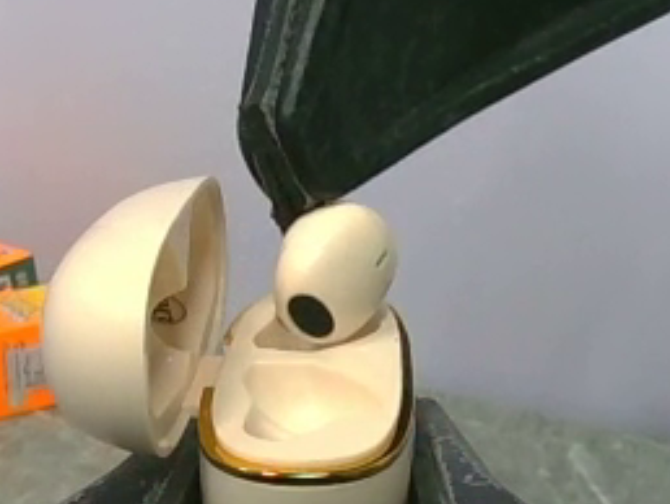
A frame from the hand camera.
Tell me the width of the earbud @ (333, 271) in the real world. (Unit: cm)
Around 1.5 centimetres.
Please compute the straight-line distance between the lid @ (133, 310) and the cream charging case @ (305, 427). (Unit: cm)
Around 2.4 centimetres.
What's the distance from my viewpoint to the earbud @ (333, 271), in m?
Around 0.120 metres.
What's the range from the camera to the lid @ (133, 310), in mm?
Around 99 millimetres.
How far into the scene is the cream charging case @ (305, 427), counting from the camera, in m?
Around 0.111 metres.
